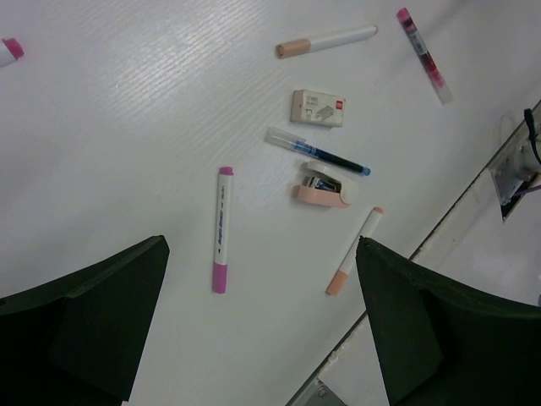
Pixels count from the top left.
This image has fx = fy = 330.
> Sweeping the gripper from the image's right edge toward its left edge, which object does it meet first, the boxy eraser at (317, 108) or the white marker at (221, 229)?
the boxy eraser
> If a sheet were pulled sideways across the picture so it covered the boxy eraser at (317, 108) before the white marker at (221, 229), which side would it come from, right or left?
right
